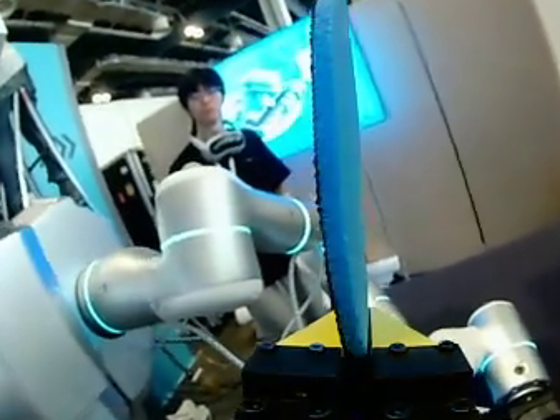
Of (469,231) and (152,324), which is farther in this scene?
(469,231)

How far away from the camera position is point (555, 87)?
3.986 ft

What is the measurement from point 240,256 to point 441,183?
1.80m

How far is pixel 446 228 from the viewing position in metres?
2.01

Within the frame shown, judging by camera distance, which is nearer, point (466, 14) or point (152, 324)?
point (152, 324)

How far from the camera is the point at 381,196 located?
210.9cm

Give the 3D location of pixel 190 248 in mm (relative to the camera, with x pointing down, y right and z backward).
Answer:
(46, -109, -410)

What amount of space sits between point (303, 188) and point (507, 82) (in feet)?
4.20

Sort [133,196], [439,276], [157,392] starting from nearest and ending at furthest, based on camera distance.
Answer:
[439,276], [157,392], [133,196]

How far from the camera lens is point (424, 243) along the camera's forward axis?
2117mm

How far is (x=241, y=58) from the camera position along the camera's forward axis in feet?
5.81

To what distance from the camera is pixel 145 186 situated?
267.1 cm

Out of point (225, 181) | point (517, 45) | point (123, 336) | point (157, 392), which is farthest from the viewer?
point (157, 392)

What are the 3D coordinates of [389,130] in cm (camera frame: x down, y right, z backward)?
(-46.6, 63.2, -193.0)

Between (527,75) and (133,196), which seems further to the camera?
(133,196)

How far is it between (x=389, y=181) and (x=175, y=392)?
7.181ft

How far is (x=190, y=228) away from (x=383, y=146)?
1770mm

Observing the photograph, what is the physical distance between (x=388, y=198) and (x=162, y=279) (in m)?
1.87

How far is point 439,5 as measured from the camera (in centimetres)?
147.7

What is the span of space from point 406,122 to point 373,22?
2.038ft

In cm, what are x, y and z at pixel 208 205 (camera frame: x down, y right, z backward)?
(-0.5, -8.8, -42.3)

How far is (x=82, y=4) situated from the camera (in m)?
3.69

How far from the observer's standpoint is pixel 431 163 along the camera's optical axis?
6.203ft
